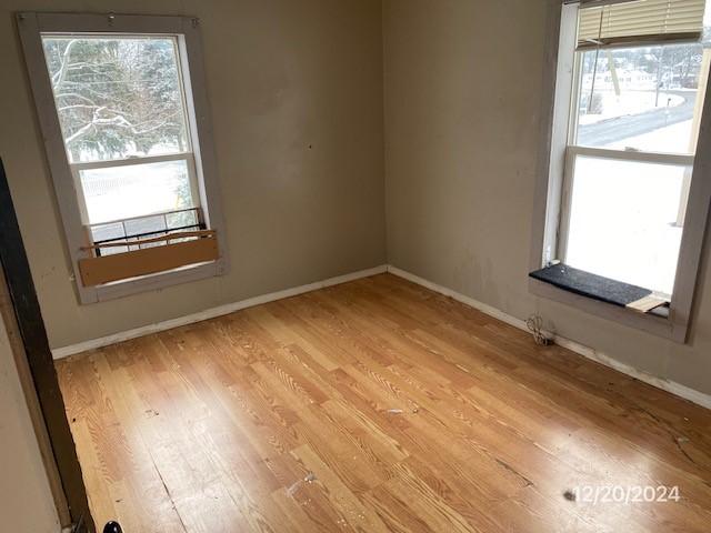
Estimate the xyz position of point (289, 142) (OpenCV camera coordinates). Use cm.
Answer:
(-48, -90, 372)

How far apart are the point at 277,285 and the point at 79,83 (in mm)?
1857

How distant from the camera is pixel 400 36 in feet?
12.3

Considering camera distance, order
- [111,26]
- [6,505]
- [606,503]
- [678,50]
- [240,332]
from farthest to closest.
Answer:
[240,332] > [111,26] > [678,50] > [606,503] > [6,505]

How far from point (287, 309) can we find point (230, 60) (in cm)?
175

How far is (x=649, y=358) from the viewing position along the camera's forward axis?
2660 mm

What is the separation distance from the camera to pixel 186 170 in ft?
11.3

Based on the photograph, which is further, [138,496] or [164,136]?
[164,136]

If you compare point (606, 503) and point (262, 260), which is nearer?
point (606, 503)

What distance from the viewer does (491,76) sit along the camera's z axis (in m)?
3.16

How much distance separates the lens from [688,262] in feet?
7.82

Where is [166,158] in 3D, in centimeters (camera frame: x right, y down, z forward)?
(-123, -70, 332)

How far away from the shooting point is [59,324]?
3176mm

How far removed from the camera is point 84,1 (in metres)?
2.84

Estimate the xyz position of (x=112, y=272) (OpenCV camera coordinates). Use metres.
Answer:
(-1.55, 0.04, 3.26)

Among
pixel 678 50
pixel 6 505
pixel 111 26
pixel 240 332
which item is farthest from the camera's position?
pixel 240 332

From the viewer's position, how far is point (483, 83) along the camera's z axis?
3215 millimetres

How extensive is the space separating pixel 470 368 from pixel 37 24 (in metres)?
2.99

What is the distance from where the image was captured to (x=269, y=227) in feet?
12.5

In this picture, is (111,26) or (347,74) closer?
(111,26)

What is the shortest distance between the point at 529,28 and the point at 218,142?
2033mm

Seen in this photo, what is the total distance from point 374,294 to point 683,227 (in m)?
2.17

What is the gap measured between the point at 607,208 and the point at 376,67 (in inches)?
81.2
